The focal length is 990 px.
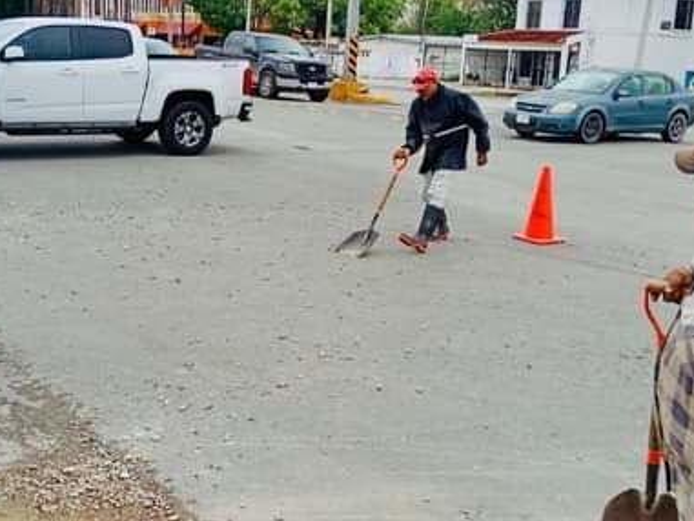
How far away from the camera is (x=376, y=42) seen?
220 ft

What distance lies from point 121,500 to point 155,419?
2.93ft

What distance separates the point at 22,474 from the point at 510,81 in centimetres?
5739

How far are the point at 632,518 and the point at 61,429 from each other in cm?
266

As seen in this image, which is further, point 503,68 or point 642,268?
point 503,68

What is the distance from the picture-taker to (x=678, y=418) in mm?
2601

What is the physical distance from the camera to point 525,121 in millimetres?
21389

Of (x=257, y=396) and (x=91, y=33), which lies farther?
(x=91, y=33)

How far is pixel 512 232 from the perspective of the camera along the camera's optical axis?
1044 centimetres

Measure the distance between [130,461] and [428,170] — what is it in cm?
557

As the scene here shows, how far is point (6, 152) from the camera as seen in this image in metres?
14.3

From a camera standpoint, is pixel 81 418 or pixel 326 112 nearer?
pixel 81 418

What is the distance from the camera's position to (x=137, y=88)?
45.8ft

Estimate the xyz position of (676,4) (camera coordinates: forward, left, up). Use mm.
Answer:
(51834, -16831, 13119)

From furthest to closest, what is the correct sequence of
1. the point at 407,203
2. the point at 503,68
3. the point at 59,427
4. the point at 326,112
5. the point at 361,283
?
the point at 503,68 → the point at 326,112 → the point at 407,203 → the point at 361,283 → the point at 59,427

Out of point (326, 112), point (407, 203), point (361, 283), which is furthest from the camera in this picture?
point (326, 112)

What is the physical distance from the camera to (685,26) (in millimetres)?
52224

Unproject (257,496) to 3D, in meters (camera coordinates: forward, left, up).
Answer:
(4.09, 0.37, -0.98)

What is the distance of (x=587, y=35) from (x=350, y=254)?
49.3 m

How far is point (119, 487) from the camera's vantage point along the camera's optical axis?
4076mm

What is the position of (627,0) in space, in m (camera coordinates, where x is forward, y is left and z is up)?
(54.03, -14.97, 13.91)

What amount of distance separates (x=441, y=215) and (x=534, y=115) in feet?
40.7

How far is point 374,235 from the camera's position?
9.00 meters
